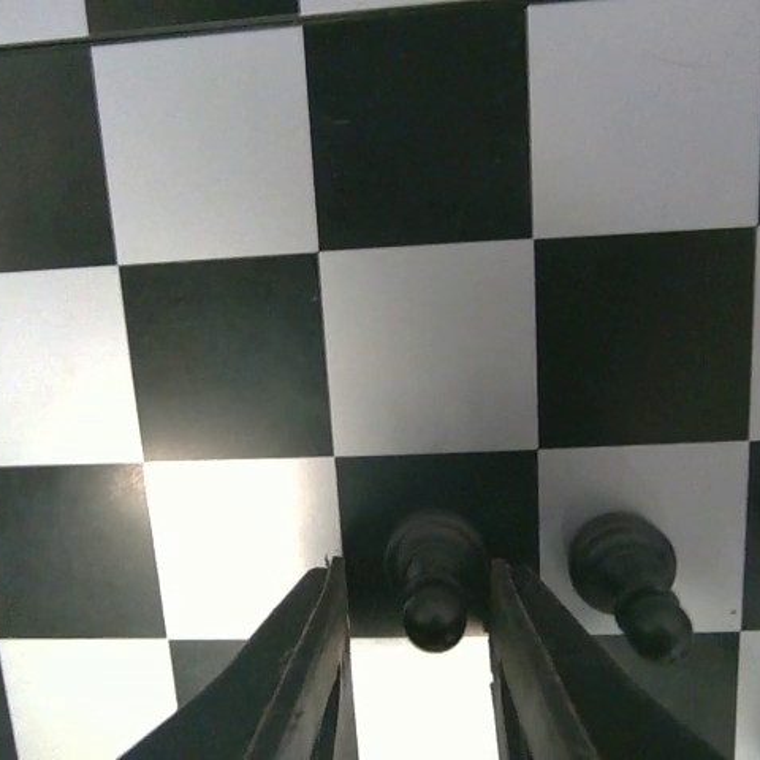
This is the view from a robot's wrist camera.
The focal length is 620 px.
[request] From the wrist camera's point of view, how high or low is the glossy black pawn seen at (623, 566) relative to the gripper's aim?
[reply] up 0.4 inches
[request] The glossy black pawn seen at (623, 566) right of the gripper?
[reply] yes
